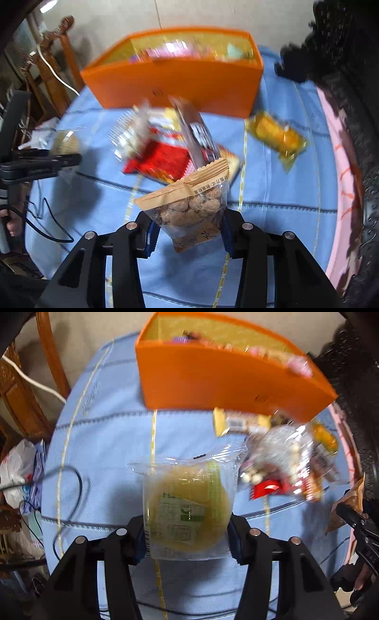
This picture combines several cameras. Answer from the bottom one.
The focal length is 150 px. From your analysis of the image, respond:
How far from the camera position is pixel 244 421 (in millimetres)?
192

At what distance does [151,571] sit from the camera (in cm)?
13.6

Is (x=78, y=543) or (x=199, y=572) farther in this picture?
(x=199, y=572)

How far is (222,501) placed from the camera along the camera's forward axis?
80 mm

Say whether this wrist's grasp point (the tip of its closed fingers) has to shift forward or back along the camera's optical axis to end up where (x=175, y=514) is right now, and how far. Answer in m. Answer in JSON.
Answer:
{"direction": "back", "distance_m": 0.053}

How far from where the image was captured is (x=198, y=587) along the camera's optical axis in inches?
5.28

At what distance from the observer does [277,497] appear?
0.172m

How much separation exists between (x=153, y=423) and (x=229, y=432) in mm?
104

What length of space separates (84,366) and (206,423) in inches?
13.11

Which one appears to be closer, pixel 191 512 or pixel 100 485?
pixel 191 512

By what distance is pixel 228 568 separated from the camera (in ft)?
0.467

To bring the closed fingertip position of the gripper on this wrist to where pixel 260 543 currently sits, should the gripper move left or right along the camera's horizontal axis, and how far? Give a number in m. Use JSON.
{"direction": "right", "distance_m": 0.039}

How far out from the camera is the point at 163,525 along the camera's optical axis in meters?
0.079

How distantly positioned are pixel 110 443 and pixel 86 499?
0.081 meters

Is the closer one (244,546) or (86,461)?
(244,546)

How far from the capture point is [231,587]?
0.438 feet

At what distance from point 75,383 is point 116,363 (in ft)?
0.325

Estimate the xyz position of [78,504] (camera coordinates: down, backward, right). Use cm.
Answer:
(4.8, -14.9, -14.5)

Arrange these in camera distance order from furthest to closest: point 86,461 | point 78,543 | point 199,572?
1. point 86,461
2. point 199,572
3. point 78,543

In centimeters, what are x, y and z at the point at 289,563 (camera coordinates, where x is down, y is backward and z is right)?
(4.8, -4.7, 5.1)

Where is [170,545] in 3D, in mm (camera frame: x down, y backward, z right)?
(46, -79, -10)

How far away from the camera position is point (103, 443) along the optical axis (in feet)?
0.570

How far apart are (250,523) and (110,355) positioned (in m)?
0.437

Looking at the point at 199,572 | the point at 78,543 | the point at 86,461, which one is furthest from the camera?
the point at 86,461

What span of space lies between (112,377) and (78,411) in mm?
88

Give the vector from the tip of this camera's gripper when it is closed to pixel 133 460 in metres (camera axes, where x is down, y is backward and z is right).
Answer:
(-0.044, -0.041, -0.066)

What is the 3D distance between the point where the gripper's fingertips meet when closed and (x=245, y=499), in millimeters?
83
